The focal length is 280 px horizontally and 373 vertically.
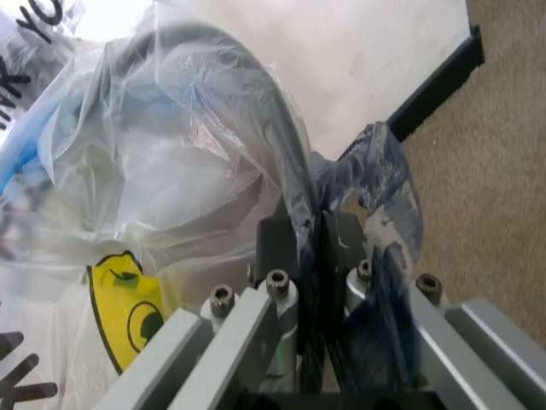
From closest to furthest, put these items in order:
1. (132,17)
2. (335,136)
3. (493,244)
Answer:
1. (132,17)
2. (493,244)
3. (335,136)

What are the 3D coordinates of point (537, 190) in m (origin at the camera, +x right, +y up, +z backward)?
(0.339, 0.015, -0.347)

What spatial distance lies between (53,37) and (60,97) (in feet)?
0.580

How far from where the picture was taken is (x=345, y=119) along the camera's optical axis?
0.462m

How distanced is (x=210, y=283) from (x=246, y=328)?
0.313ft

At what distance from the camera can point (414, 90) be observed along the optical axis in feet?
1.551

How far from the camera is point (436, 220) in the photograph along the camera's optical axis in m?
0.412

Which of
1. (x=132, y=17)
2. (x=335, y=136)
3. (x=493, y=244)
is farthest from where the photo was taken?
(x=335, y=136)

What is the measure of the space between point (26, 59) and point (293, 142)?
336 mm

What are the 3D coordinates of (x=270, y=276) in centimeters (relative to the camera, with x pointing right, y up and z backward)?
(0.0, -1.6, -8.4)

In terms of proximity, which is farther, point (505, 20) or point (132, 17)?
point (505, 20)

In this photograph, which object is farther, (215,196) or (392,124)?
(392,124)

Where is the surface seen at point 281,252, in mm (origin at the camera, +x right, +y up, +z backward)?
(4, -12, -95)

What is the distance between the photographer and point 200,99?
138 millimetres

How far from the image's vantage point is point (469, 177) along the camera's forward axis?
1.337 ft

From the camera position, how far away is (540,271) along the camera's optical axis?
0.311 metres

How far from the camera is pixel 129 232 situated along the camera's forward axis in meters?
0.165

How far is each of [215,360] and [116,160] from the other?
0.142 m

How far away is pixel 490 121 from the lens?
0.423 metres

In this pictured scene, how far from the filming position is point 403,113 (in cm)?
48.2

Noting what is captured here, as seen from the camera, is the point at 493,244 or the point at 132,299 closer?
the point at 132,299

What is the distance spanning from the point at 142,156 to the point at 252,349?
130 millimetres

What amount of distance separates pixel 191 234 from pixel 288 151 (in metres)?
0.077
